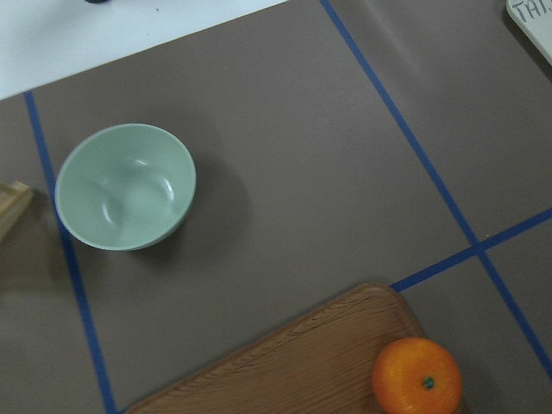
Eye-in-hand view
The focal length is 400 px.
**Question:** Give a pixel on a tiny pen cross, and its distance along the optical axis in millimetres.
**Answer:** I'd need a view that shows the tiny pen cross, and this one doesn't.

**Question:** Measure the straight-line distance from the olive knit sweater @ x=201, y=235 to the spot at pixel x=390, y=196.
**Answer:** This image doesn't seem to have an olive knit sweater in it.

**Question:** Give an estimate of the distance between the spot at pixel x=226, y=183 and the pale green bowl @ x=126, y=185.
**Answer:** 110 millimeters

